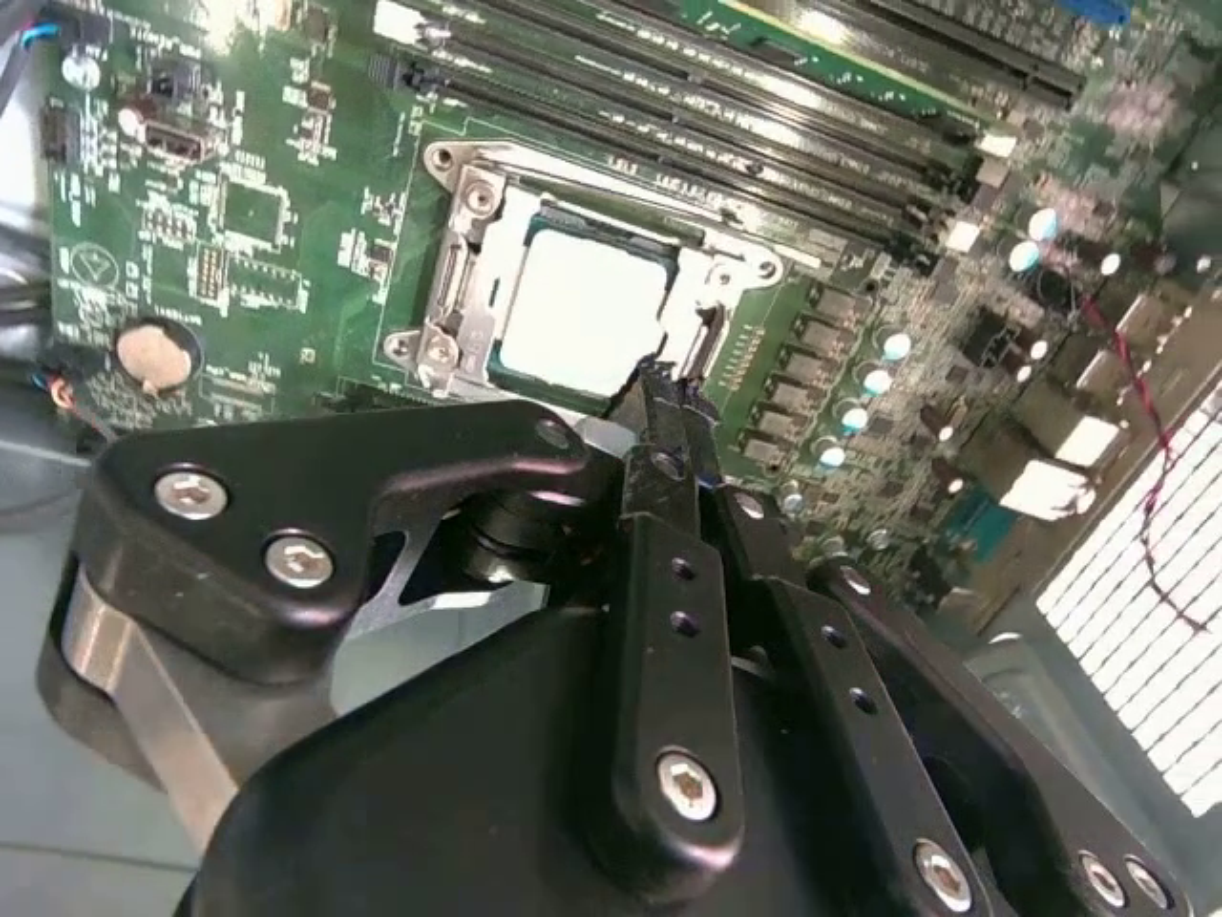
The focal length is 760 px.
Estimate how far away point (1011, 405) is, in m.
0.243
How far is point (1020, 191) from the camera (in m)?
0.207
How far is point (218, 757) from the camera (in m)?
0.061
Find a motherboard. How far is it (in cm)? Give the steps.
Pixel: (860, 211)
Edges: (54, 303), (1198, 303)
Span in pixels = 1198 - 54 = 1144 px
Real span ≈ 32.3 cm
Depth = focal length × real span / span in pixels = 760 × 32.3 / 1144 = 21.5 cm
